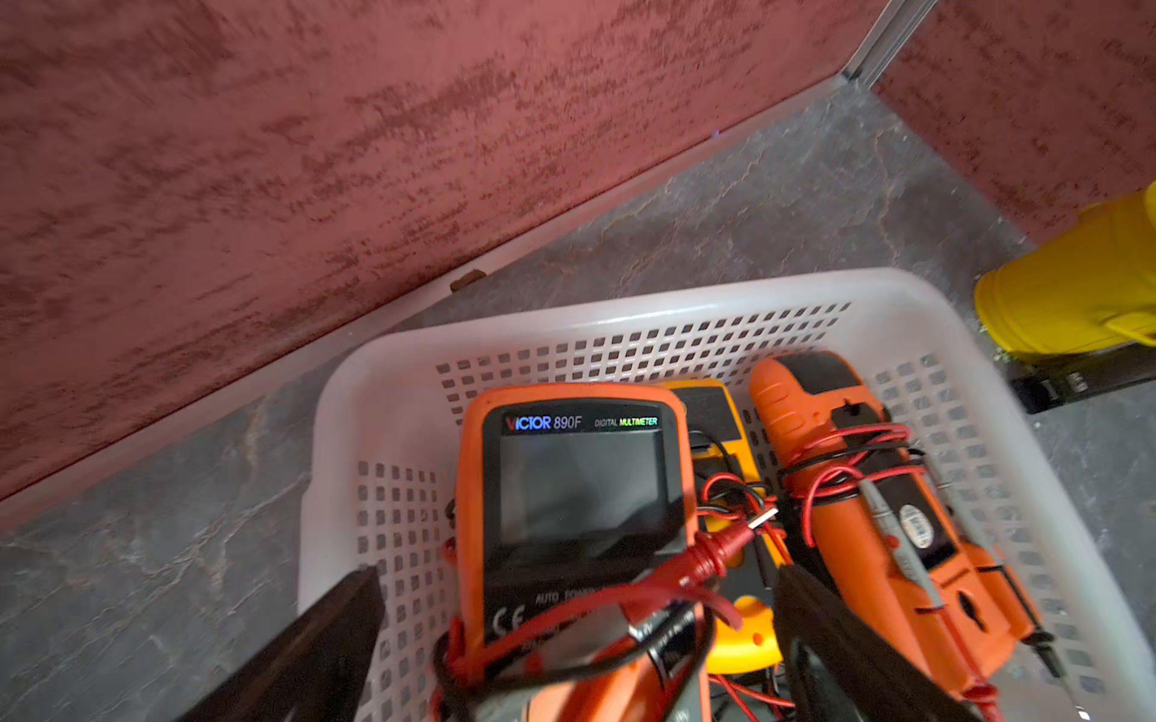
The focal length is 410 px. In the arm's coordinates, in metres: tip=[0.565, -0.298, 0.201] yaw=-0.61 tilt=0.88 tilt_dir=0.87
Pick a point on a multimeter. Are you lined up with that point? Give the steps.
Multimeter: pixel (575, 477)
Going straight down, the gripper lands at: (563, 577)
Gap right in the image: about 0.004 m
Gap up in the image: about 0.028 m
Image right, in the arm's axes = (cos(yaw), sin(yaw)) = (cos(-0.61), sin(-0.61)) = (0.820, -0.573)
Image up, in the arm's axes = (-sin(yaw), cos(yaw)) = (0.573, 0.820)
Move = gap right * image right + gap up * image up = 0.004 * (0.820, -0.573) + 0.028 * (0.573, 0.820) = (0.019, 0.021) m
Target = tip + move = (0.565, -0.298) + (0.019, 0.021) = (0.584, -0.277) m
Distance to move = sqrt(0.019^2 + 0.021^2) = 0.028 m
Lined up (within 0.02 m)? 0.028 >= 0.02, so no
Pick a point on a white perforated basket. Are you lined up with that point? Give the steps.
White perforated basket: pixel (399, 392)
Going straight down, the gripper lands at: (563, 577)
Gap right in the image: about -0.077 m
Gap up in the image: about 0.074 m
Image right, in the arm's axes = (cos(yaw), sin(yaw)) = (cos(-0.61), sin(-0.61)) = (0.820, -0.573)
Image up, in the arm's axes = (-sin(yaw), cos(yaw)) = (0.573, 0.820)
Move = gap right * image right + gap up * image up = -0.077 * (0.820, -0.573) + 0.074 * (0.573, 0.820) = (-0.021, 0.105) m
Target = tip + move = (0.565, -0.298) + (-0.021, 0.105) = (0.544, -0.193) m
Distance to move = sqrt((-0.021)^2 + 0.105^2) = 0.107 m
Lined up (within 0.02 m)? 0.107 >= 0.02, so no
